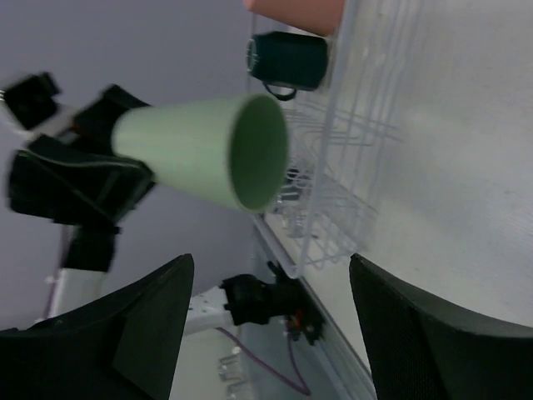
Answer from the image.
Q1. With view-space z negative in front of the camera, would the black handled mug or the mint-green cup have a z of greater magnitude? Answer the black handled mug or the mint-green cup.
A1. The black handled mug

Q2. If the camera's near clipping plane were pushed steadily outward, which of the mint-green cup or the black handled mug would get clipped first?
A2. The mint-green cup

